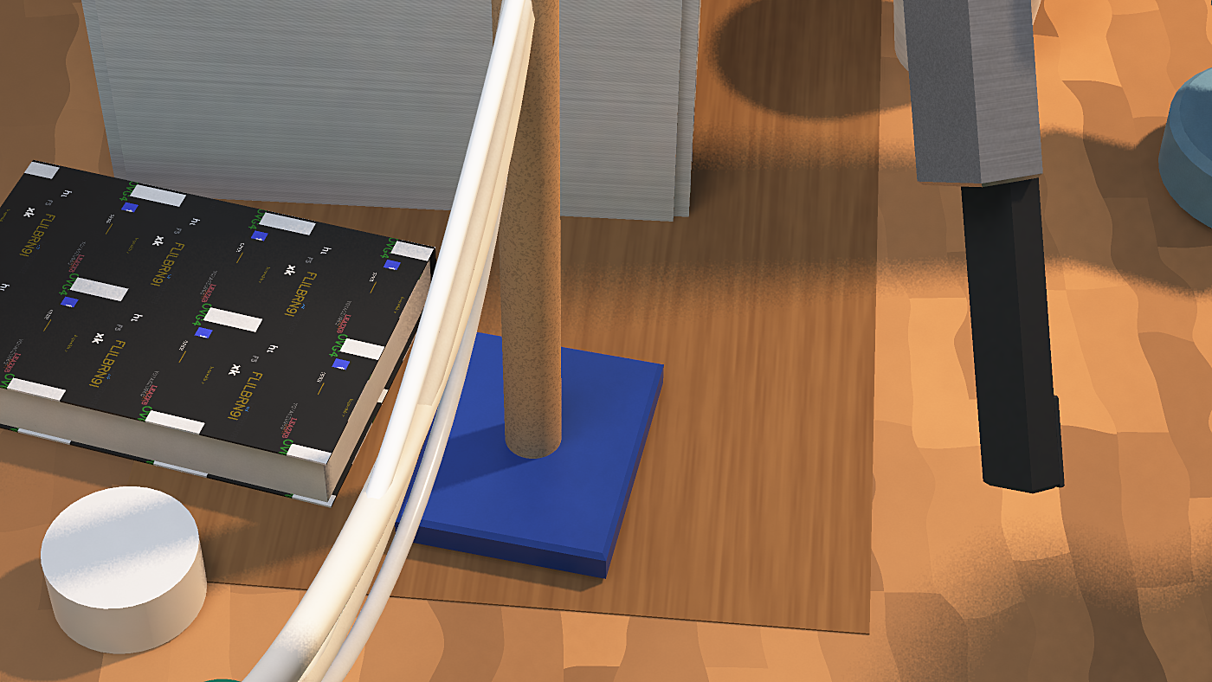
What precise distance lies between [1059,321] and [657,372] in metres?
0.18

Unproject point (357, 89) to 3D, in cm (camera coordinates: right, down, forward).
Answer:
(-10.6, -10.7, 102.9)

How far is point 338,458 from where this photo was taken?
3.145 feet

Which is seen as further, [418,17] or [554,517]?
[418,17]

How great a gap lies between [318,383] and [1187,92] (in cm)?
41.6

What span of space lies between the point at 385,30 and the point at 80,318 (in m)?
0.17

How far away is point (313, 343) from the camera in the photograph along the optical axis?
98.3 cm

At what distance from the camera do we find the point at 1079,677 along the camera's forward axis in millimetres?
905

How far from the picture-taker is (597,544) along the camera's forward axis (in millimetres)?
927

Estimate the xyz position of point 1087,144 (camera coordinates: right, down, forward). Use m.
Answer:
(0.223, -0.091, 1.113)

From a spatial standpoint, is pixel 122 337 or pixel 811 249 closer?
pixel 122 337

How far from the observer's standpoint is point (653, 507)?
3.147ft

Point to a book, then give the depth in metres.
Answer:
(199, 330), 0.987 metres

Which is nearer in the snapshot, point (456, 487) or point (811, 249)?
point (456, 487)

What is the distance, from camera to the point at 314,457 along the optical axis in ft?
3.08

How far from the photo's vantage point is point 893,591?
0.93m

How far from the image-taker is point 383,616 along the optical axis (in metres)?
0.92

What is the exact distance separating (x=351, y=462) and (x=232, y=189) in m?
0.17
